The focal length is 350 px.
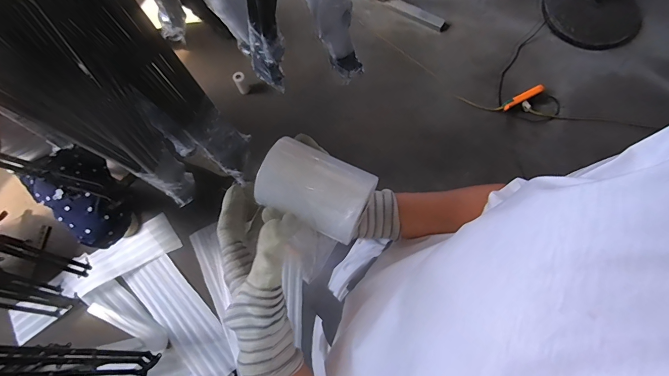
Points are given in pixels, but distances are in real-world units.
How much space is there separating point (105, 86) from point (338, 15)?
42.4cm

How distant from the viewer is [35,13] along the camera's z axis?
1.584 ft

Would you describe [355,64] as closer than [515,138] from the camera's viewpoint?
Yes

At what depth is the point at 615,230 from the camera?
0.150 metres

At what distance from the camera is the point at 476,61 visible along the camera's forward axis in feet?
5.322

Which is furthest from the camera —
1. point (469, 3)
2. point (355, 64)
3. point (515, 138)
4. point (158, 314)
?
point (469, 3)

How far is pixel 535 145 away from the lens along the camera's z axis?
1.455 metres

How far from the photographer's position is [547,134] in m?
1.453

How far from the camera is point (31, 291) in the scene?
2.299ft

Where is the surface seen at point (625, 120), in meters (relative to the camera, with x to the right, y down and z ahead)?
(1.286, -0.300, 1.553)

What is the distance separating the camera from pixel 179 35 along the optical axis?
3.146 ft

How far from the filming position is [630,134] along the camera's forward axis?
1.408 meters

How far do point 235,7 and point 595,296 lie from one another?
0.889 metres

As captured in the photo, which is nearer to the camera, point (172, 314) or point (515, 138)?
point (172, 314)

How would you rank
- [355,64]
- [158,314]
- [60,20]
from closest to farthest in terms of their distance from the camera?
1. [60,20]
2. [355,64]
3. [158,314]

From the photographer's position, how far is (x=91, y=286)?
130.9cm

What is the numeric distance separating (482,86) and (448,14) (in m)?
0.409

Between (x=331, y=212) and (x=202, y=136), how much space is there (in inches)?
13.30

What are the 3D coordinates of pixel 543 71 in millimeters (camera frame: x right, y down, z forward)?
(942, -527, 1589)

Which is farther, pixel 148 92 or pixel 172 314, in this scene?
pixel 172 314

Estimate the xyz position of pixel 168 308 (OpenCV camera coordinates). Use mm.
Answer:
(-630, 456, 1320)

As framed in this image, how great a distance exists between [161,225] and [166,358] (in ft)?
1.631

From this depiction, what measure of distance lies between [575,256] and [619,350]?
1.52 inches
